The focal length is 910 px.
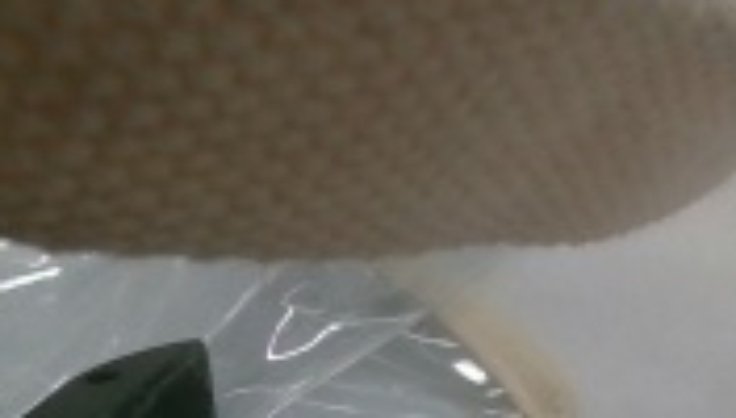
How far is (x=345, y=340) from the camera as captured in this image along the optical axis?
186 mm

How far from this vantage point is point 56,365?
187mm

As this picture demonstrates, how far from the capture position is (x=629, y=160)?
0.218 feet

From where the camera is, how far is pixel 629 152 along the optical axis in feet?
0.215

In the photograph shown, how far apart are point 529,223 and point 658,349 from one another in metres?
0.143

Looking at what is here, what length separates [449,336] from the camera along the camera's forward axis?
0.624ft

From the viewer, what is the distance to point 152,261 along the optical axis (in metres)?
0.210

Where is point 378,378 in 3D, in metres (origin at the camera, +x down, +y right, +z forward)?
(0.034, 0.002, 0.182)

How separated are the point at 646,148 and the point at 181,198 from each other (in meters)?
0.034

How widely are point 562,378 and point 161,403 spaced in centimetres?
12.5

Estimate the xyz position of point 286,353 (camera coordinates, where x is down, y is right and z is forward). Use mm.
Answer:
(29, -15, 184)

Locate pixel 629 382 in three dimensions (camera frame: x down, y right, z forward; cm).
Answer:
(3.8, 5.7, 18.9)

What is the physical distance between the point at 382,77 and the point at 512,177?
1.7 centimetres

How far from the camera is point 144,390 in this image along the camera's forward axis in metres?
0.080

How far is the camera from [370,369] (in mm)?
183

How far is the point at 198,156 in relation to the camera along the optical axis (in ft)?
0.158

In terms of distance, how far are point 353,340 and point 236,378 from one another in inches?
0.93
